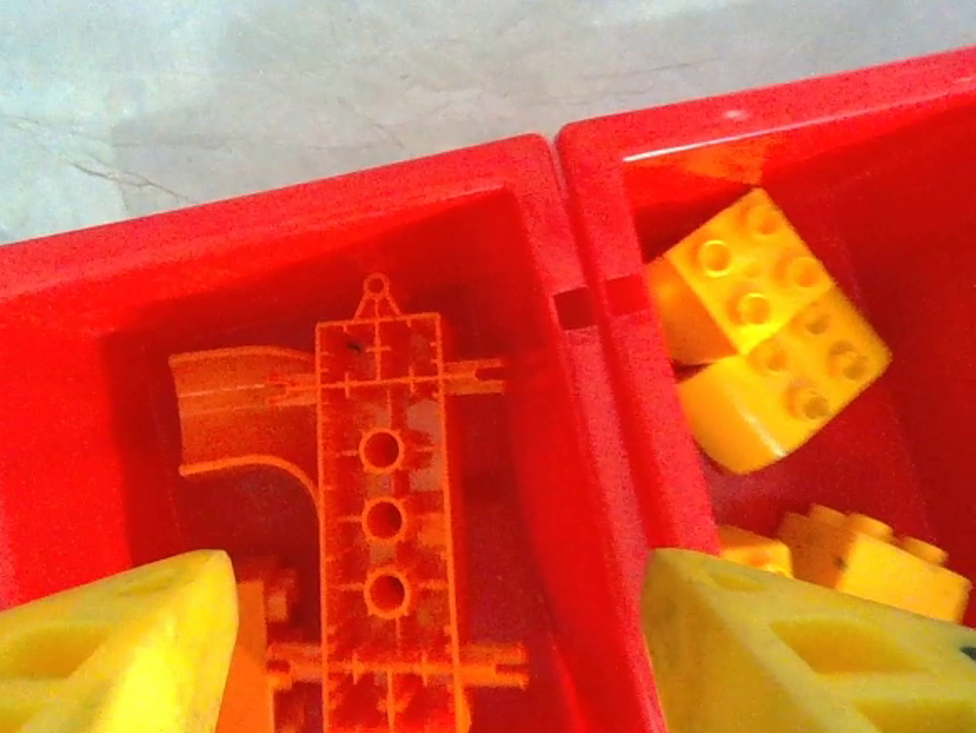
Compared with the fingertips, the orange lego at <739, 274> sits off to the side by 0.08 meters to the right.
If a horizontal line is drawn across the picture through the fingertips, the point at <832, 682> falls below it.
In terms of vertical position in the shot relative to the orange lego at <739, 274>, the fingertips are further down.
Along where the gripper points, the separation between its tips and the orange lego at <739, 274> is 0.09 meters.
